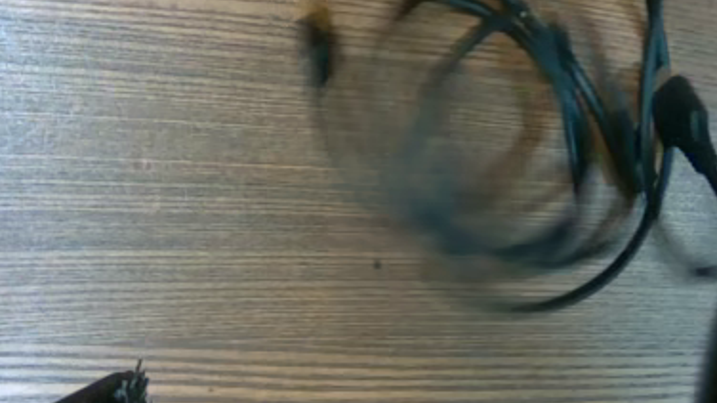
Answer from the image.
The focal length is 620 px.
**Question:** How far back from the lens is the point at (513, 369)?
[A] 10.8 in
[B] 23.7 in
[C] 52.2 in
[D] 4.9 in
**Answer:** A

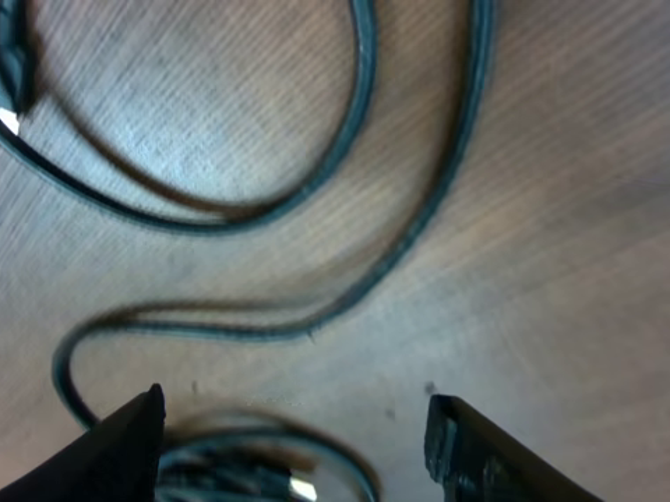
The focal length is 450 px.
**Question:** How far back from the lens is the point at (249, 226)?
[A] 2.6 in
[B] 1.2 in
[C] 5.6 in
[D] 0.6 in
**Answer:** C

